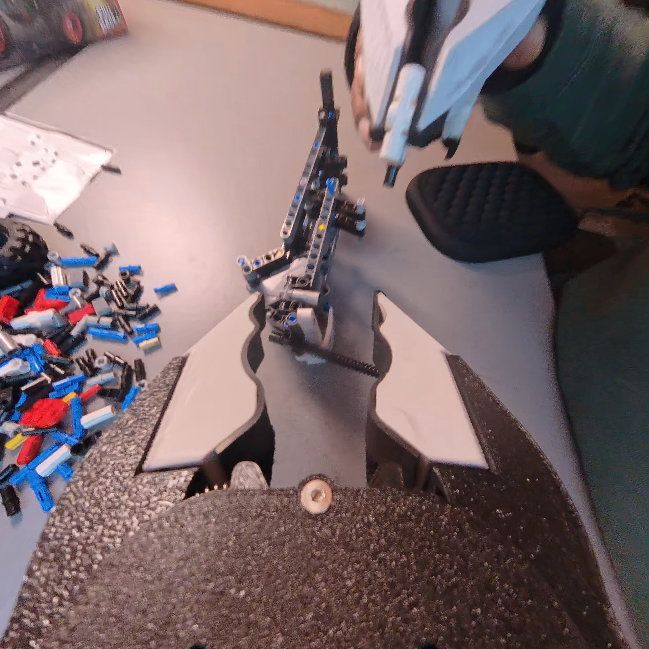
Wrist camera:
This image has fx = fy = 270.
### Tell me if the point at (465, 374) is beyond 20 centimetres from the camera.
No

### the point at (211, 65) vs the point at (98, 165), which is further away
The point at (211, 65)

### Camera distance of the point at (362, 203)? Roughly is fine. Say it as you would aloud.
Nineteen centimetres

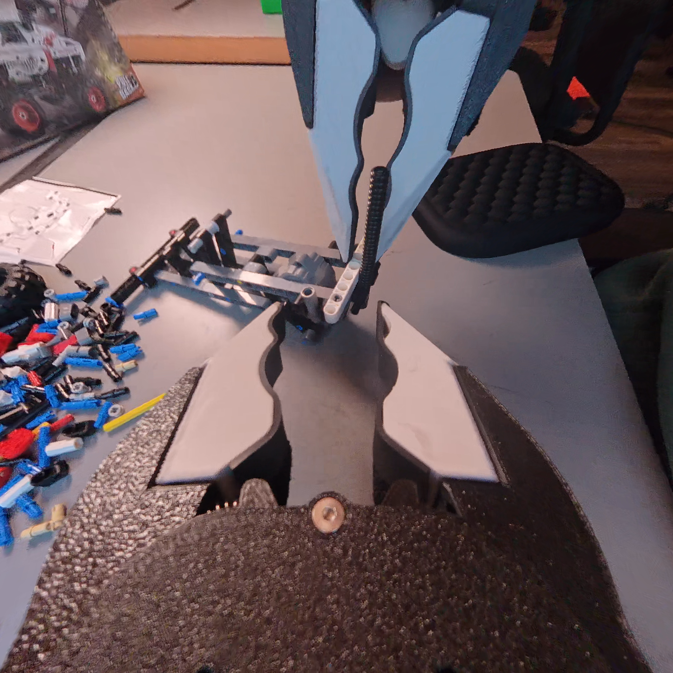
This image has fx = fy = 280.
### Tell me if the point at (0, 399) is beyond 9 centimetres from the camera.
Yes

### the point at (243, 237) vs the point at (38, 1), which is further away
The point at (38, 1)

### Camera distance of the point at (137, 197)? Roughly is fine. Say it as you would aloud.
Thirty centimetres

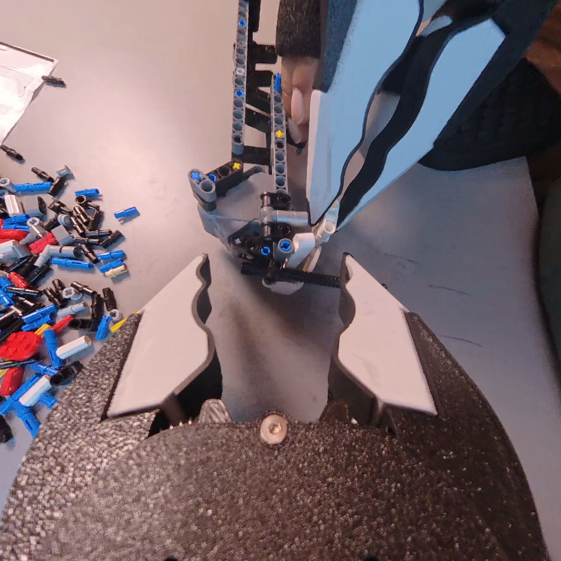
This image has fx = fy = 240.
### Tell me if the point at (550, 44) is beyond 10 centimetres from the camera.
Yes

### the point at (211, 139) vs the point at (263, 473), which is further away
The point at (211, 139)

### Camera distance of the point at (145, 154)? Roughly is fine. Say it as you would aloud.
Twenty centimetres

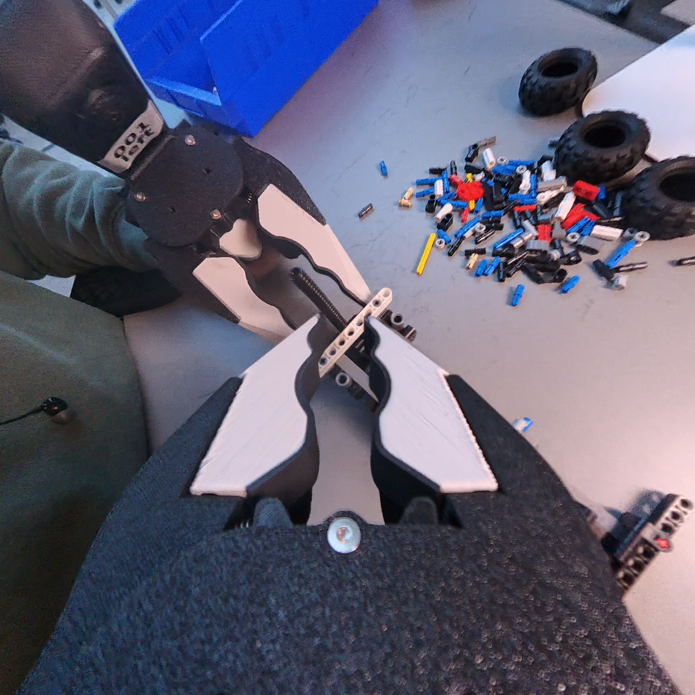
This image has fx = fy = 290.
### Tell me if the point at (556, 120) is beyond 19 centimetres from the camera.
Yes

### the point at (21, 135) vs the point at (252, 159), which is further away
The point at (21, 135)

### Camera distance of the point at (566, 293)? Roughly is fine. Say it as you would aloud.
Twenty-one centimetres

